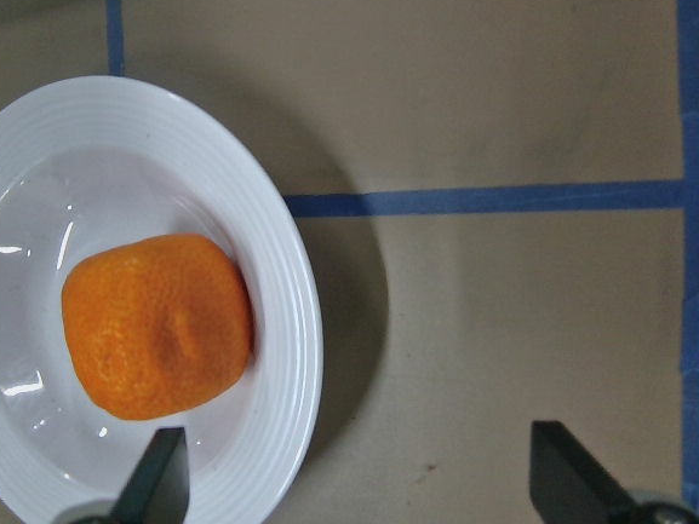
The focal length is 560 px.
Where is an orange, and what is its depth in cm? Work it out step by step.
Position in the image: (156, 311)
Endpoints: (69, 351), (248, 300)
Span in the image = √((248 - 69)² + (351 - 300)²) = 186 px
Physical span ≈ 6.9 cm
Distance from the camera = focal length × physical span / span in the image = 560 × 6.9 / 186 = 20.8 cm
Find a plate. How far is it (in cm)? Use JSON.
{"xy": [95, 163], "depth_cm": 25.8}
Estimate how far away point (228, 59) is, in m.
0.254
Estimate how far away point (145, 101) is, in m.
0.236
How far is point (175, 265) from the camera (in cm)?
20.7
